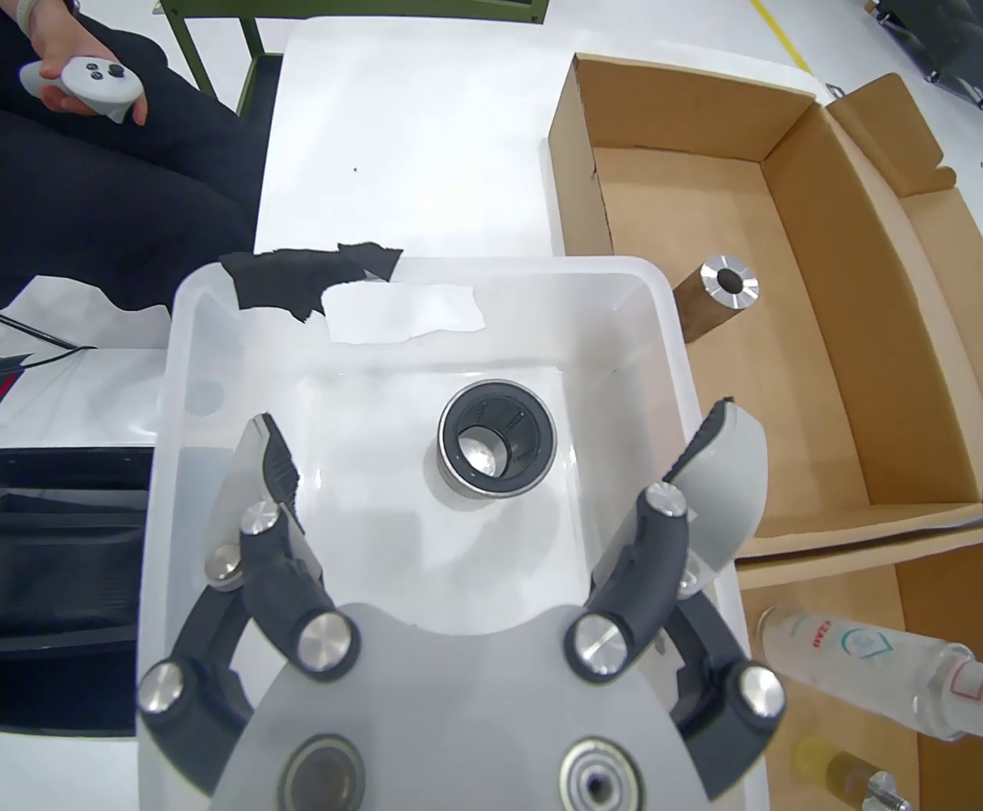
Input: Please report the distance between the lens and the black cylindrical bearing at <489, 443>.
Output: 220 mm.
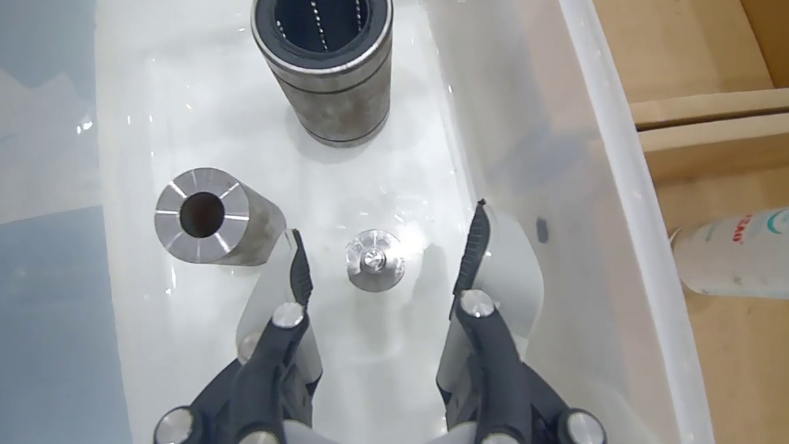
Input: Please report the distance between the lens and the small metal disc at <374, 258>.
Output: 173 mm.
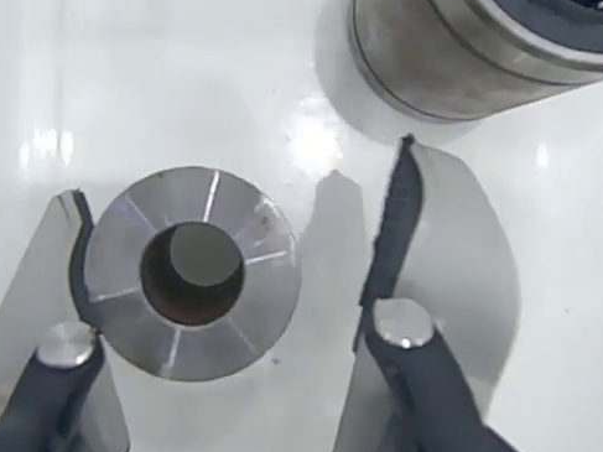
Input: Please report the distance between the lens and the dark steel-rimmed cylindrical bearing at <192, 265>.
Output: 109 mm.
